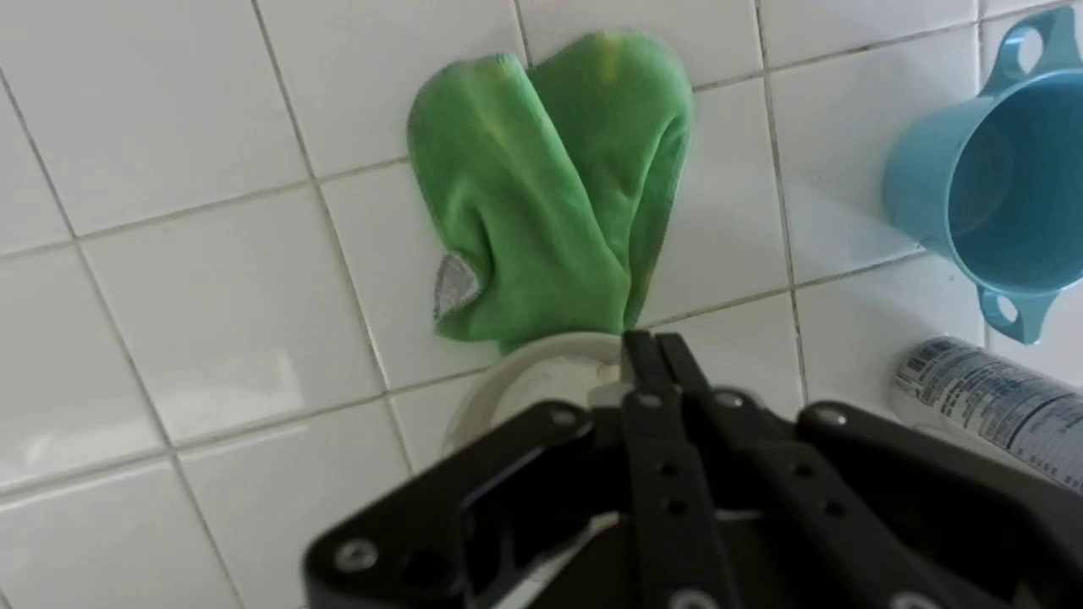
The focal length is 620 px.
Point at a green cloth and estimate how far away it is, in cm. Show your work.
Position in the image: (551, 145)
Endpoints: (541, 64), (582, 331)
Size in pixels = sqrt((582 - 541)^2 + (331 - 64)^2) = 270 px
Actual size ≈ 12.5 cm
Depth = focal length * actual size / size in pixels = 620 * 12.5 / 270 = 28.7 cm
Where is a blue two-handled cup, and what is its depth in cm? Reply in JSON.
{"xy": [983, 178], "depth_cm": 32.5}
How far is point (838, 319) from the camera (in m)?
0.342
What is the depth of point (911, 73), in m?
0.309
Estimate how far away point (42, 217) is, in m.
0.282
